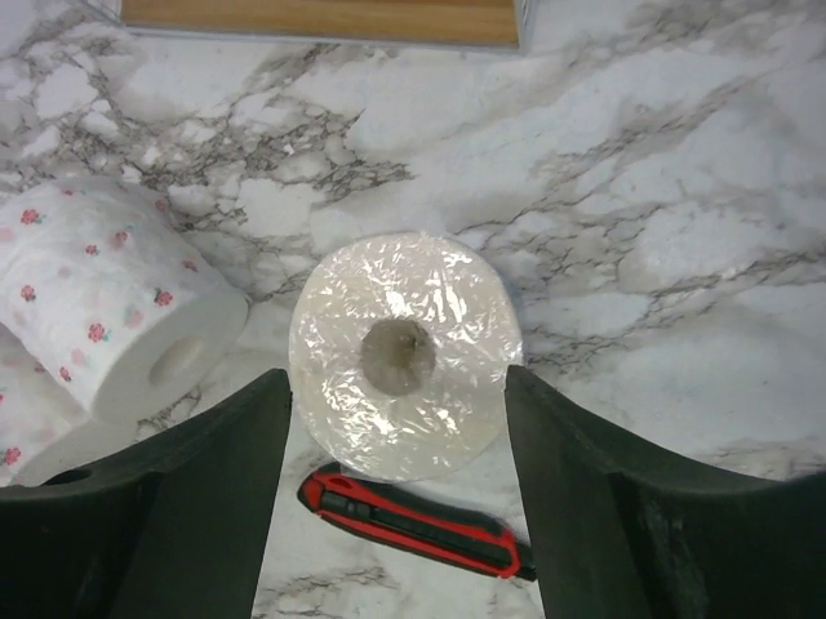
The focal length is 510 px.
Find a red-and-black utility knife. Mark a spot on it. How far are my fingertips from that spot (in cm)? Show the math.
Where the fingertips would meet: pixel (395, 379), depth ≈ 14.9 cm
Red-and-black utility knife: pixel (462, 538), depth ≈ 30.6 cm
Ahead = object depth - fingertip depth = 30.6 - 14.9 = 15.7 cm
Right of the fingertips ≈ 3.4 cm
Down from the fingertips ≈ 11.8 cm
Distance = √(ahead² + right² + down²) = √(15.7² + 3.4² + 11.8²) = 19.9 cm
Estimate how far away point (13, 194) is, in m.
0.405
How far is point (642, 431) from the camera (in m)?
0.297
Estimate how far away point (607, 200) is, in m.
0.301
